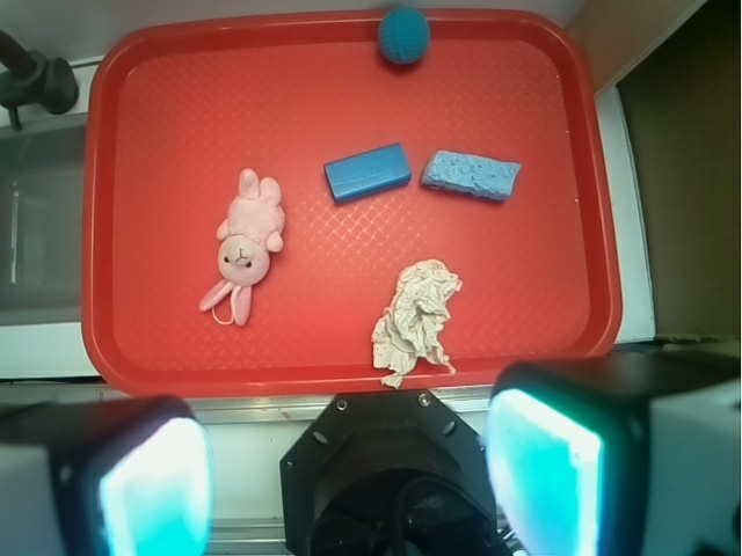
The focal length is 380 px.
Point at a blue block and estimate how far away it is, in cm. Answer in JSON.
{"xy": [368, 173], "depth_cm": 29.2}
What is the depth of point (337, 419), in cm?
27.1
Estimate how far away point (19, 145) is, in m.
0.308
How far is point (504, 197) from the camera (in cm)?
28.8
